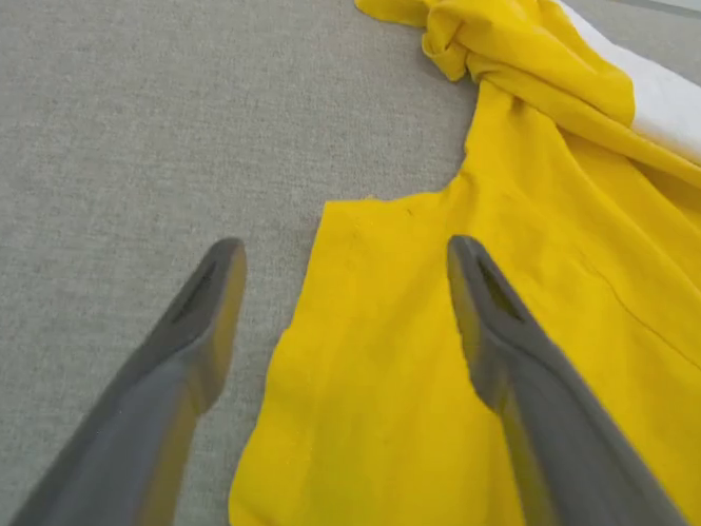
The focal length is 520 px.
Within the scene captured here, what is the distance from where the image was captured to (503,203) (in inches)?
8.05

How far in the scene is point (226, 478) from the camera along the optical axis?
151 millimetres

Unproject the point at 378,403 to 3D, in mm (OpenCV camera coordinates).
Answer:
(8, 42, 159)

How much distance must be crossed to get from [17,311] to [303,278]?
9.4 cm

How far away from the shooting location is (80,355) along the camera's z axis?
0.523 feet

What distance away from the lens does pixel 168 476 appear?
7.0 centimetres

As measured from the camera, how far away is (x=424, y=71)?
0.858 feet

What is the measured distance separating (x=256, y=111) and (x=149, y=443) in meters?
0.182

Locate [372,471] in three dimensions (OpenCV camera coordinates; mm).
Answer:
(6, 58, 150)

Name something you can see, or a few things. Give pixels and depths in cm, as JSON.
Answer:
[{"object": "garment", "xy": [386, 335], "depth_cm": 17.0}]

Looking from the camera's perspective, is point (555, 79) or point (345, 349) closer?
point (345, 349)

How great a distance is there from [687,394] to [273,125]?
0.603 feet

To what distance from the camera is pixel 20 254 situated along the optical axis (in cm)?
17.2

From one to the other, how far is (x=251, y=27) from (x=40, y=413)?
204 millimetres

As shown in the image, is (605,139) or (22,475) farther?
(605,139)

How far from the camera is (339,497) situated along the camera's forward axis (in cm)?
14.7

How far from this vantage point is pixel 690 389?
6.97 inches

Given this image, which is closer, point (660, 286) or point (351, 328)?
point (351, 328)
